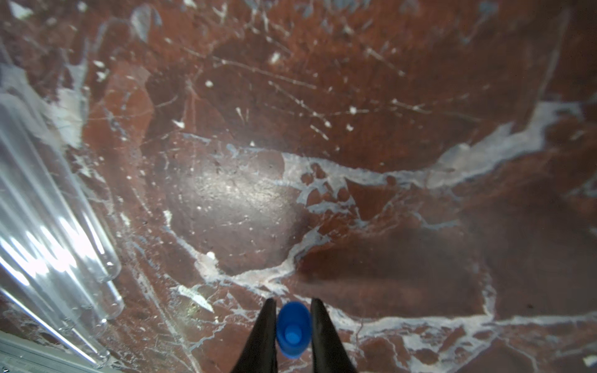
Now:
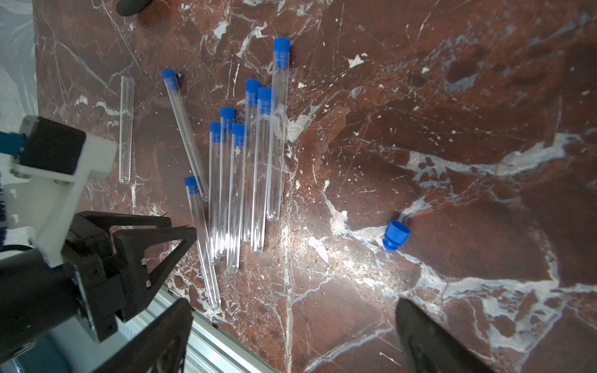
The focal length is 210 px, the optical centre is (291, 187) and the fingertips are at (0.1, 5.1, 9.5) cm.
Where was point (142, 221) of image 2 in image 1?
out of view
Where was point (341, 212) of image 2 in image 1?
[206, 254]
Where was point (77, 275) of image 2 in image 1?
out of view
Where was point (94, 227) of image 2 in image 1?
out of view
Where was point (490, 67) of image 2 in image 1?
out of view
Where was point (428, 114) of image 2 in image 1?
[300, 73]
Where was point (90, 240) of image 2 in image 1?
out of view
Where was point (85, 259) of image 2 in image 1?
out of view
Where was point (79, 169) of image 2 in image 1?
out of view
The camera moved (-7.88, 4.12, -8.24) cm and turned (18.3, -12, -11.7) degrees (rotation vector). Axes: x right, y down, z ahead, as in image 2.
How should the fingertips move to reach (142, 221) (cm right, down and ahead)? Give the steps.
Match in image 1: out of view, so can't triangulate
Estimated depth ~ 23.0 cm
Right of the camera ~ -16.3 cm
Down from the camera ~ 3.4 cm
Offset = (right, down, depth) - fingertips = (-16.3, 3.4, 23.0) - (0.1, 5.1, 9.5) = (-16.4, -1.7, 13.5) cm
Between the fingers? no
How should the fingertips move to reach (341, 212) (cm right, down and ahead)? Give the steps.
Match in image 1: (206, 254)
Lens distortion: small
Without the rotation = (206, 254) rotated by (-18.3, 12, 11.7) degrees = (225, 313)
Disparity in x = 225 - 341 = -116 px
Pixels from centre = 225 - 291 = -66 px
Depth = (focal length * move right - pixels from centre * move ahead) / disparity = (210 * (-7.88) - (-66) * (-8.24)) / (-116) = (-1654.8 - 543.84) / (-116) = -2198.64 / (-116) = 19.0 cm
Right of the camera ~ 4.5 cm
Down from the camera ~ 2.1 cm
Offset = (right, down, depth) - fingertips = (4.5, 2.1, 19.0) - (0.1, 5.1, 9.5) = (4.4, -3.0, 9.5) cm
Between the fingers? no
